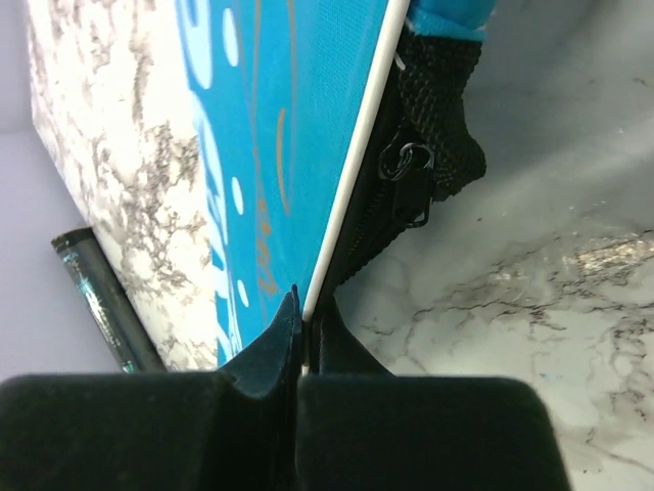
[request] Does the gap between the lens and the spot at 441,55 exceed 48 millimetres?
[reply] yep
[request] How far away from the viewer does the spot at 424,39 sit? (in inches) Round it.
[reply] about 3 inches
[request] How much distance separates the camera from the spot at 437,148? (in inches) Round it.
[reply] about 4 inches
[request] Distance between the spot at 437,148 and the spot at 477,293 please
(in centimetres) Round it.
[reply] about 11 centimetres
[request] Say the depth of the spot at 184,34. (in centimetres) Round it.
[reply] about 28 centimetres
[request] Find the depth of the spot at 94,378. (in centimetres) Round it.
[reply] about 3 centimetres
